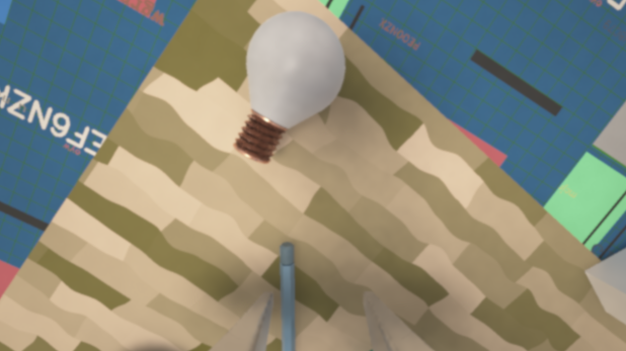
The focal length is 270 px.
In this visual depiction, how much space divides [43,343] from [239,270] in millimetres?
121

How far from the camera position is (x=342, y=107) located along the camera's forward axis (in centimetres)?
12.5

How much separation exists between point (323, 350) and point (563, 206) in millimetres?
152

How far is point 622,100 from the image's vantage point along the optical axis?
126mm

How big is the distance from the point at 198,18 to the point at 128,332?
0.169 metres

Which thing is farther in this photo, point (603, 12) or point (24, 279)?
point (24, 279)

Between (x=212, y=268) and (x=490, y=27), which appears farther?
(x=212, y=268)

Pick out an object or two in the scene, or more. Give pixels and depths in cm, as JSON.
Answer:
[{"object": "pencil", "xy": [288, 299], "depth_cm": 13.8}, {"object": "bulb", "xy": [288, 79], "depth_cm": 8.8}]

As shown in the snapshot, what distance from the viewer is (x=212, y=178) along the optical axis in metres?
0.132

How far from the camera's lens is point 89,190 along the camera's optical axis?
134mm

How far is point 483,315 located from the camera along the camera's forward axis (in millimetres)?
148

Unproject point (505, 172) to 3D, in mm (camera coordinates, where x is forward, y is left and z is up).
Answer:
(133, -98, 2)

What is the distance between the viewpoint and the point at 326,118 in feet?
0.414

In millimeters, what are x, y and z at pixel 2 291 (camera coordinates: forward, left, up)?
(147, 168, -63)

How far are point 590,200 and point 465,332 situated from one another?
0.317ft

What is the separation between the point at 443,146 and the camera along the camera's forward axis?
0.129 m

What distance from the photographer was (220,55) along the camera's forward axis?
0.396 feet
